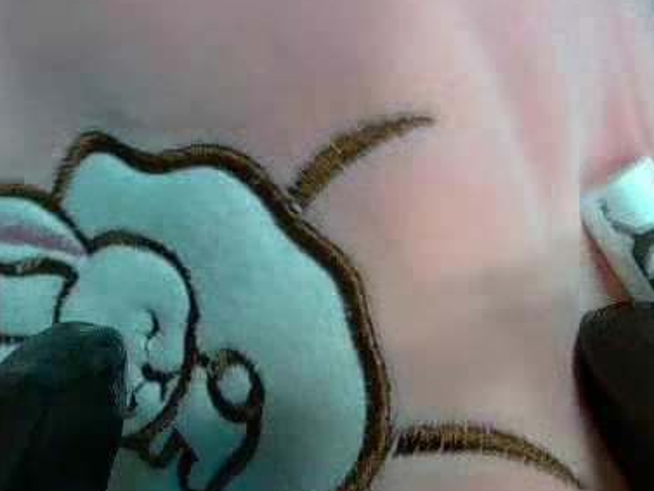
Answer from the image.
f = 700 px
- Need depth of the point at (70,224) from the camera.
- around 10.8 cm
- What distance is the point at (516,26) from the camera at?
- around 9.7 cm
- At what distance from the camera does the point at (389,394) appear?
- around 9.3 cm
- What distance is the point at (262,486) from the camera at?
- around 10.2 cm
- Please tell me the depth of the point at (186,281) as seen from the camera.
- around 10.1 cm
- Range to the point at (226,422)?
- around 10.3 cm
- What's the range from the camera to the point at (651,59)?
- around 11.3 cm
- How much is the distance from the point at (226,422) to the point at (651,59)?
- around 8.7 cm
